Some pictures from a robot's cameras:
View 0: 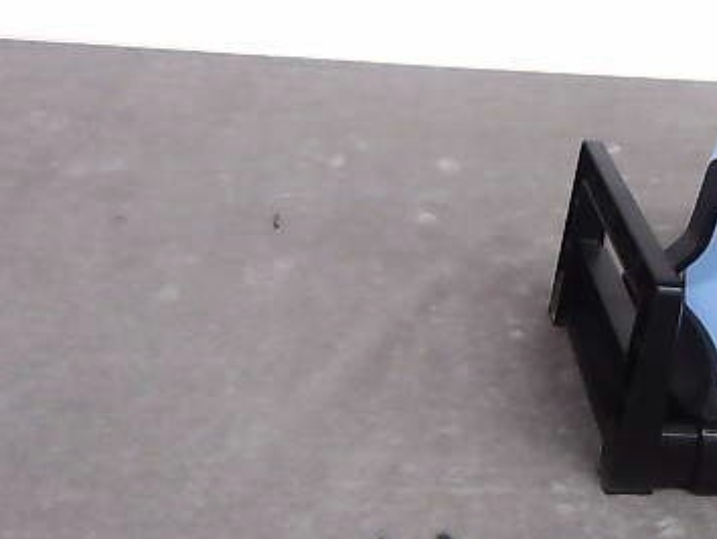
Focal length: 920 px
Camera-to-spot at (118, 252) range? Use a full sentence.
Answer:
The camera sees the spot at (118, 252) at a depth of 17.2 in.
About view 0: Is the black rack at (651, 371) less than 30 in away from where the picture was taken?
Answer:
Yes.
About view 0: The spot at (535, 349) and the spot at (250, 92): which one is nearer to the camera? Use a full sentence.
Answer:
Weighing the spot at (535, 349) against the spot at (250, 92) for camera distance, the nearer is the spot at (535, 349).
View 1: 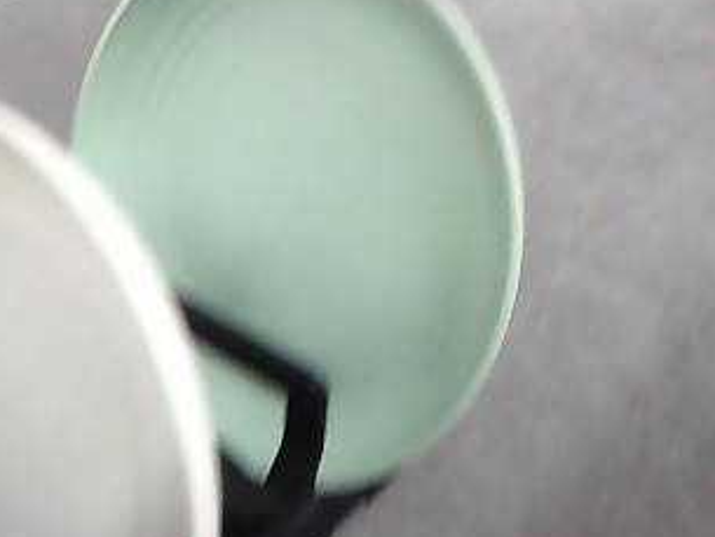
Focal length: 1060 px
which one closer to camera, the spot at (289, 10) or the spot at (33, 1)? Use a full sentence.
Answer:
Depth-wise, of the spot at (289, 10) and the spot at (33, 1), the nearer is the spot at (289, 10).
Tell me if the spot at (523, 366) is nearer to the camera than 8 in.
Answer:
No.
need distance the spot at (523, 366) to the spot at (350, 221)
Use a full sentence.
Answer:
The spot at (523, 366) and the spot at (350, 221) sit about 5.3 in from each other.
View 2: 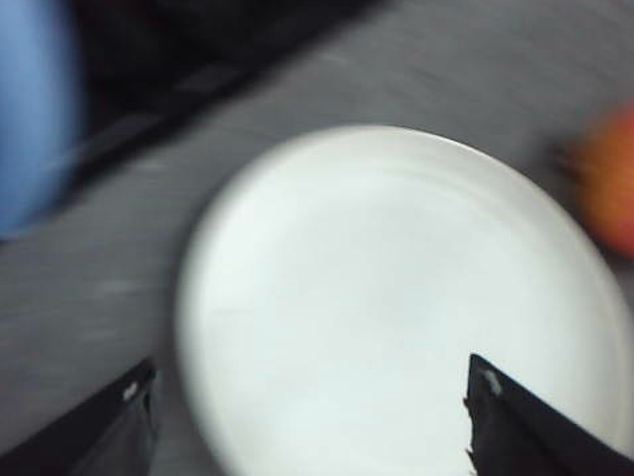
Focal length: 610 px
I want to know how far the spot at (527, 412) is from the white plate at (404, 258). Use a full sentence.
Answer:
The spot at (527, 412) and the white plate at (404, 258) are 8.3 in apart.
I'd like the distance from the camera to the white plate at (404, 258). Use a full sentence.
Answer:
The white plate at (404, 258) lies at roughly 12.3 in from the camera.
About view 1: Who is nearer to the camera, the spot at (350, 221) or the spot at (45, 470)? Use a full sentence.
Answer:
Of the spot at (350, 221) and the spot at (45, 470), the lower depth value goes to the spot at (45, 470).
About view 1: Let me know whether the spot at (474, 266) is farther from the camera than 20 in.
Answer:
No.
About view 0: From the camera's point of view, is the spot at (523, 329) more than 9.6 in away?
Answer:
Yes.
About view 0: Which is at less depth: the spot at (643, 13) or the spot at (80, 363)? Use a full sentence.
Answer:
Comparing the spot at (643, 13) and the spot at (80, 363), the smaller distance from the camera belongs to the spot at (80, 363).
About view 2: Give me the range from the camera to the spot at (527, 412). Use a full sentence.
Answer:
Relative to the camera, the spot at (527, 412) sits at a depth of 4.1 in.
